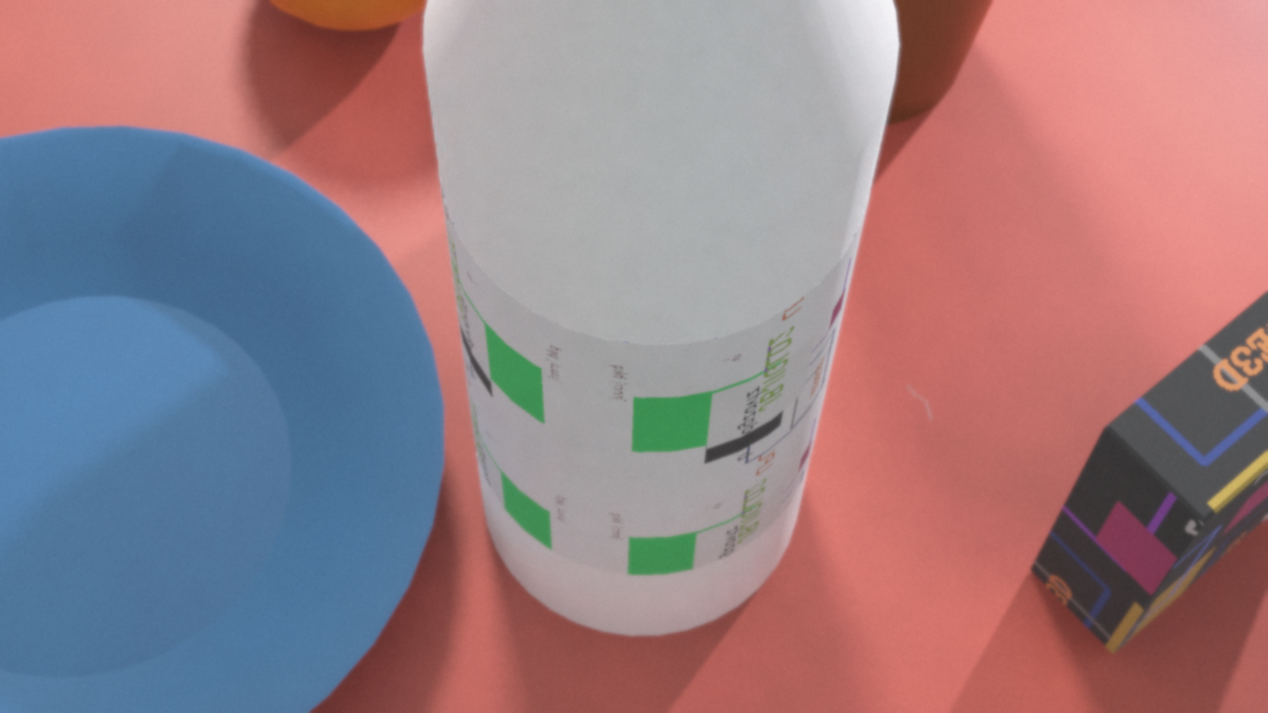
Input: What's the camera depth reading for the surface at x=425, y=428, in centimeters?
Output: 48.1 cm.
Input: What's the camera depth reading for the surface at x=194, y=370, in centimeters?
Output: 50.7 cm.
Input: What's the camera depth reading for the surface at x=280, y=196, in centimeters?
Output: 50.9 cm.
Input: What's the camera depth reading for the surface at x=333, y=542, in centimeters?
Output: 48.0 cm.
Input: What's the camera depth reading for the surface at x=253, y=468, in centimeters?
Output: 49.6 cm.
